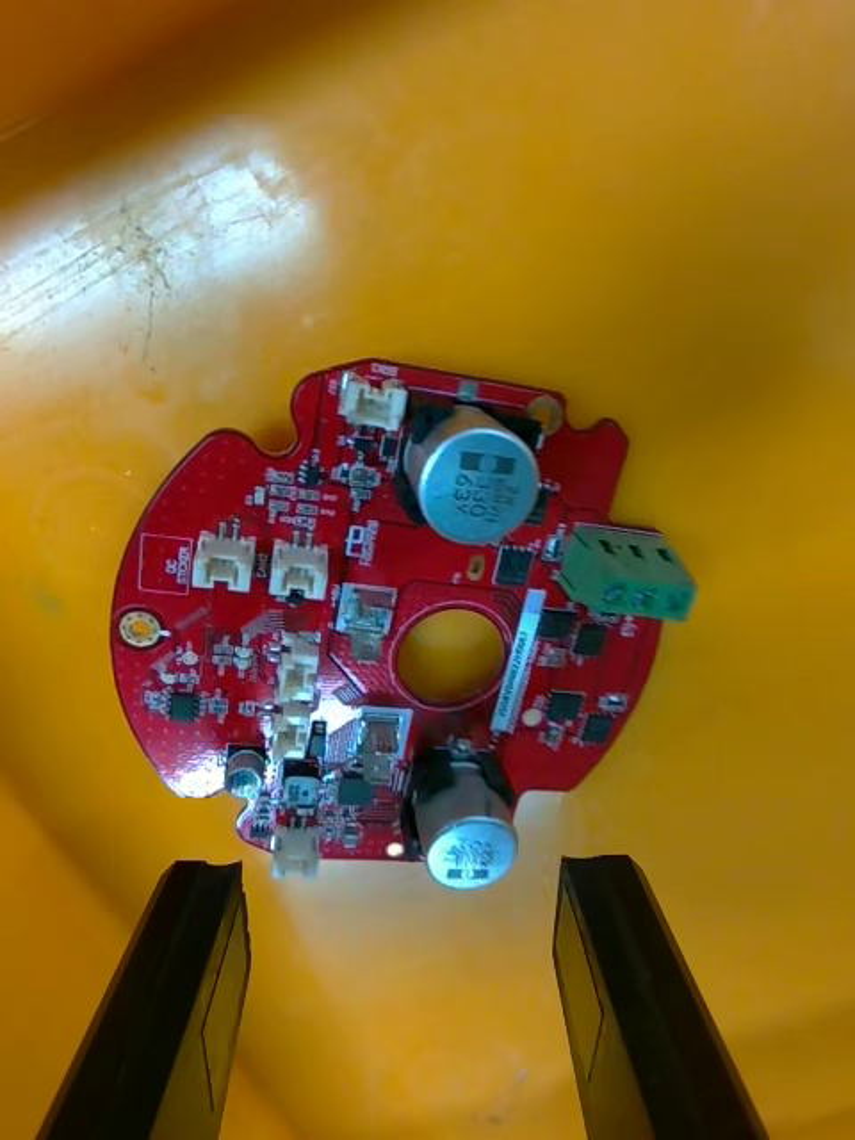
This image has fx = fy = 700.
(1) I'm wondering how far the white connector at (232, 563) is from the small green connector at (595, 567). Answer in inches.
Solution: approx. 2.1 inches
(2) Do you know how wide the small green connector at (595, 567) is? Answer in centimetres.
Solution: approx. 1.9 centimetres
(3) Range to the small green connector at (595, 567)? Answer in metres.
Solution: approx. 0.104 metres
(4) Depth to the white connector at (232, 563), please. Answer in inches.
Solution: approx. 3.9 inches
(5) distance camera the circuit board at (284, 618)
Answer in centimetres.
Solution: approx. 10.9 centimetres
